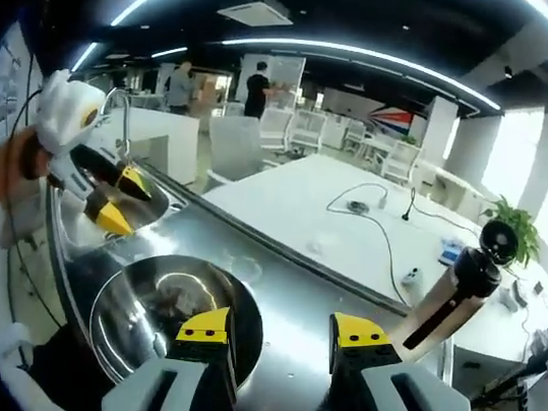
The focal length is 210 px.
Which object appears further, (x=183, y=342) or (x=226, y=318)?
(x=226, y=318)

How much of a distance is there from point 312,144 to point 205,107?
309.9 cm

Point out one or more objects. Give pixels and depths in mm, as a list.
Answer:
- sink (158,204): 525 mm
- worktop (288,283): 378 mm
- bottle (455,298): 159 mm

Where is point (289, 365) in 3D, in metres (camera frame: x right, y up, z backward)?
(0.017, -0.220, -0.236)

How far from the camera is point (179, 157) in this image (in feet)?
6.855

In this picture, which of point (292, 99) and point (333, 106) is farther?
point (333, 106)

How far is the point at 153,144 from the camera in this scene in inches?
68.75

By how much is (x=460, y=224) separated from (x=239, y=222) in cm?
126.6

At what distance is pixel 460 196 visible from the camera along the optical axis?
271.2cm

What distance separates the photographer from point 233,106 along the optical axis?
4.264 m

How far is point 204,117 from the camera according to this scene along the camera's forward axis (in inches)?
180.47

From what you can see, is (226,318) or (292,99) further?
(292,99)

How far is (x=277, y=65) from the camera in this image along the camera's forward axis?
155.68 inches

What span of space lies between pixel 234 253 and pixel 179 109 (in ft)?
12.818

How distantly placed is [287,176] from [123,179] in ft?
2.656

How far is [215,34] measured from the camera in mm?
3543

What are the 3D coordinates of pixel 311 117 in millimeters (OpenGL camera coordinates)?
(536, 1290, -2936)

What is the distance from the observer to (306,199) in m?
0.805
